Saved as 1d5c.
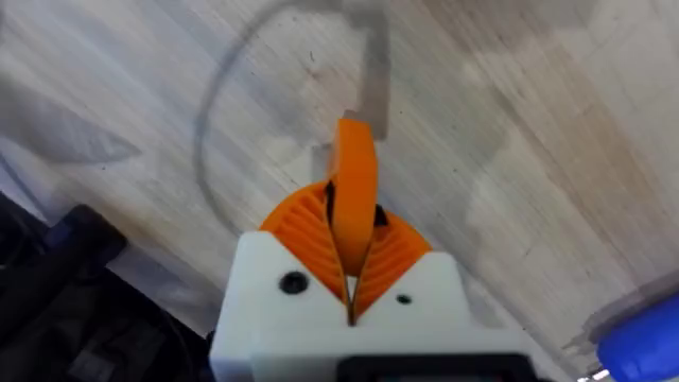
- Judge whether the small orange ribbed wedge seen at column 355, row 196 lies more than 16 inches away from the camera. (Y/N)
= N.
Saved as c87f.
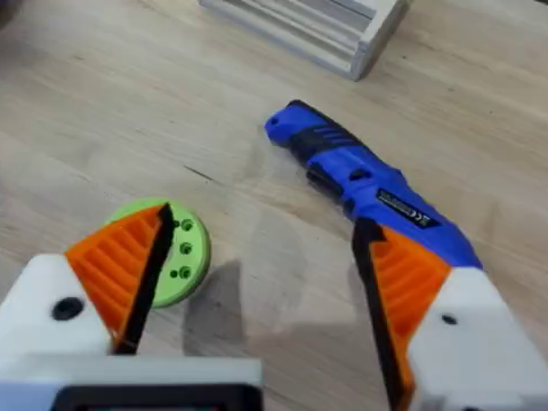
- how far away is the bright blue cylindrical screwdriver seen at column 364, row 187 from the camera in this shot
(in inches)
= 13
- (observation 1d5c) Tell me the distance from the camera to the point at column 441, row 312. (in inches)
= 5
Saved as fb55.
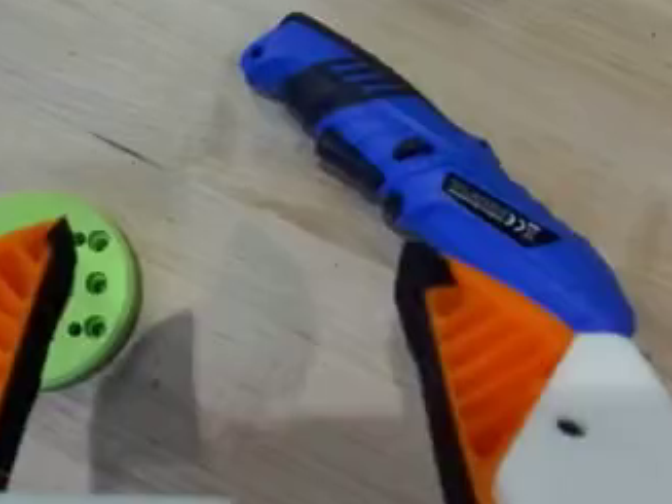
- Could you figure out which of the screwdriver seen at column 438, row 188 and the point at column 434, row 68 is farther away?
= point at column 434, row 68
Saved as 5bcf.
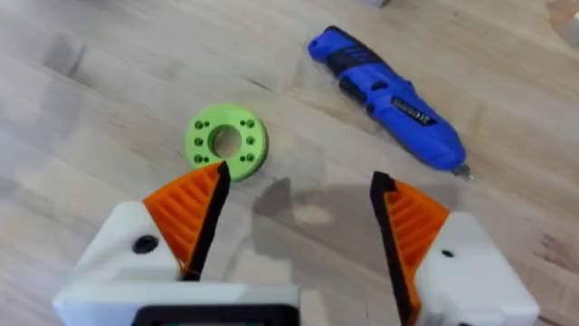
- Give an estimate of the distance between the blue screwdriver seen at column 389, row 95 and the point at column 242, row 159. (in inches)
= 7
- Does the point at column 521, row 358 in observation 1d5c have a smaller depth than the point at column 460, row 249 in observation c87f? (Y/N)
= Y.
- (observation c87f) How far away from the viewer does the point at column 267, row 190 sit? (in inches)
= 14
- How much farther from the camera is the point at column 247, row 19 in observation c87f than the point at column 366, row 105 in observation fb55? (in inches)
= 3
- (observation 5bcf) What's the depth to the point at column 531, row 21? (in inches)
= 15
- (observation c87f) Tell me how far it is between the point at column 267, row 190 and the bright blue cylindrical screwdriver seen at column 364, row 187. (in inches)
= 3
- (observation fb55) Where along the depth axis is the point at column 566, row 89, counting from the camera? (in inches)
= 15
